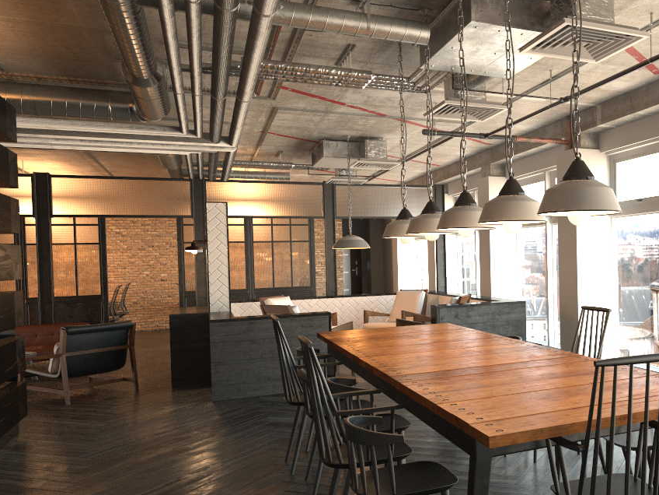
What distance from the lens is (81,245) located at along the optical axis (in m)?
12.1

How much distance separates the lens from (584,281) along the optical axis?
7279mm

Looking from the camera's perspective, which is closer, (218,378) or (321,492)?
(321,492)

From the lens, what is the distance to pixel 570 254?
7414 mm

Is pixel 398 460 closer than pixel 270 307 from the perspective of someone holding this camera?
Yes

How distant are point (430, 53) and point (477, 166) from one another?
603 centimetres

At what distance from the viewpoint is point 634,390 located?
8.25 feet

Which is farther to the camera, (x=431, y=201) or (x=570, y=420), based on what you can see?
(x=431, y=201)

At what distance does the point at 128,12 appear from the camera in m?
4.21

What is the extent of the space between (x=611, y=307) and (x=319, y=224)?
32.4 feet

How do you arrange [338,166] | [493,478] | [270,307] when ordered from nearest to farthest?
1. [493,478]
2. [270,307]
3. [338,166]

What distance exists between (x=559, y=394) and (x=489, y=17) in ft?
8.42

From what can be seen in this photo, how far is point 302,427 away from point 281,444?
0.86 meters

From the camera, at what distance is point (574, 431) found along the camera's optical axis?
6.96 feet

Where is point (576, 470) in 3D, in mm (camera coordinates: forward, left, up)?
(3829, -1511, -1423)

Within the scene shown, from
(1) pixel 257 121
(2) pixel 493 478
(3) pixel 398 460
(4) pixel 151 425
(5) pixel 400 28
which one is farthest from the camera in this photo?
(1) pixel 257 121

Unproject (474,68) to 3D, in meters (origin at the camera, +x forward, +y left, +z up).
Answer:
(5.01, -1.09, 1.40)

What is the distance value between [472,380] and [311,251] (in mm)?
9668

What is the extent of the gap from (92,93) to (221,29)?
320 centimetres

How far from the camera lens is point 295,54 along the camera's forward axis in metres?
5.80

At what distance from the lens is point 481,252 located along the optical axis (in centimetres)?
1040

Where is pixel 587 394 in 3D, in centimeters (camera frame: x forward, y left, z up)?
(251, -104, -62)

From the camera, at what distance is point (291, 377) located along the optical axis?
450 centimetres
